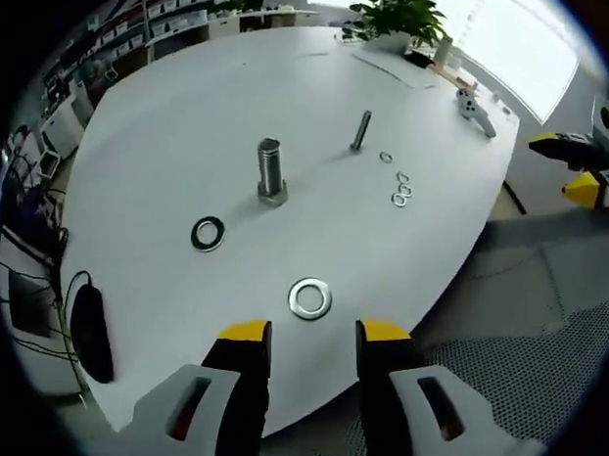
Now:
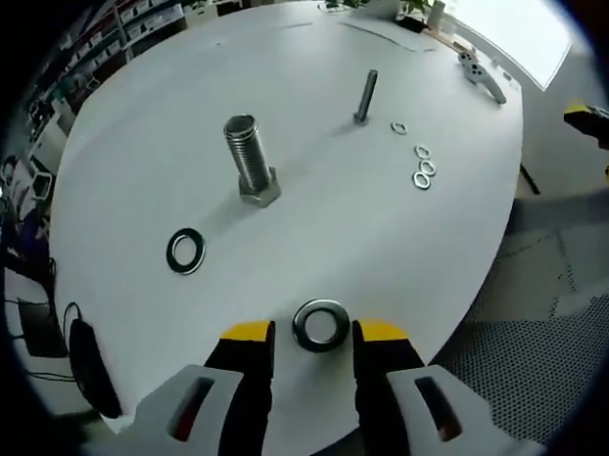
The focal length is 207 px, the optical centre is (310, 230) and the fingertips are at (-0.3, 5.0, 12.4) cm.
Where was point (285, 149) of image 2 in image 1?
[294, 166]
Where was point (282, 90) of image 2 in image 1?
[295, 116]
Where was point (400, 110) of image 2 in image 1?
[391, 142]
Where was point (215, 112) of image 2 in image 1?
[237, 124]
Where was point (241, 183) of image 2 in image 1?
[260, 187]
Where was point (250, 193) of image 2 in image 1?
[265, 195]
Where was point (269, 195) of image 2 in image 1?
[280, 198]
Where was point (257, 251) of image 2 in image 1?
[267, 240]
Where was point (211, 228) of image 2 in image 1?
[232, 219]
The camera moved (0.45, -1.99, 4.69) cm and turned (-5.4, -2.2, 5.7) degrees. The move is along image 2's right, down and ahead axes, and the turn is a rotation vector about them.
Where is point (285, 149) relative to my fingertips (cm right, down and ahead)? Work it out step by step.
In image 1: (294, 166)
Lens distortion: small
Without the rotation = (294, 166) rotated by (5.4, 2.2, -5.7) degrees = (294, 146)
Disparity in x = 294 − 285 = 9 px, too small to triangulate
Depth ≈ 17.0 cm
Right of the camera ≈ -2.2 cm
Down from the camera ≈ -7.1 cm
Offset = (right, down, depth) − fingertips = (-2.2, -7.1, 17.0) − (-0.3, 5.0, 12.4) = (-1.9, -12.1, 4.6) cm
Between the fingers? no
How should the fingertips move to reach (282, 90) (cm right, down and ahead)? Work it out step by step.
In image 1: (295, 116)
Lens distortion: too large to triangulate
Depth ≈ 20.3 cm
Right of the camera ≈ -3.3 cm
Down from the camera ≈ -16.5 cm
Offset = (right, down, depth) − fingertips = (-3.3, -16.5, 20.3) − (-0.3, 5.0, 12.4) = (-3.0, -21.5, 7.9) cm
Between the fingers? no
